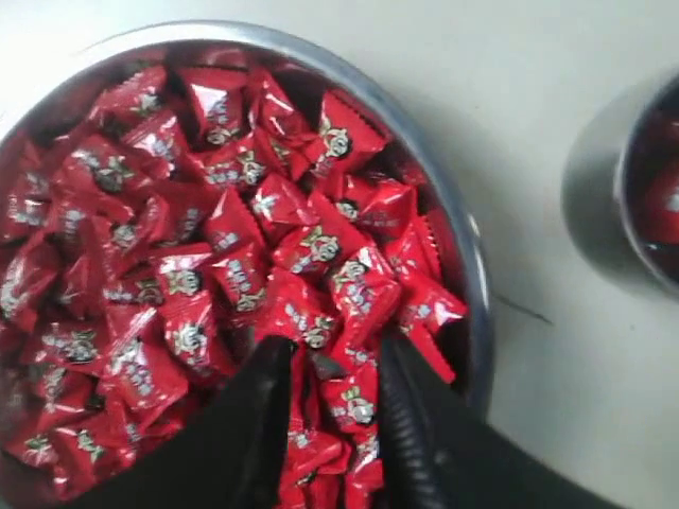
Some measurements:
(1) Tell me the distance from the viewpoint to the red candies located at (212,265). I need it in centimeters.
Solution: 21.5 centimetres
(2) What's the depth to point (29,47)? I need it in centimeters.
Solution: 26.2 centimetres
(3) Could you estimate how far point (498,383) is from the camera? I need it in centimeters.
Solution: 20.9 centimetres
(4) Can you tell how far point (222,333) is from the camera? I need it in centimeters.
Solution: 22.8 centimetres
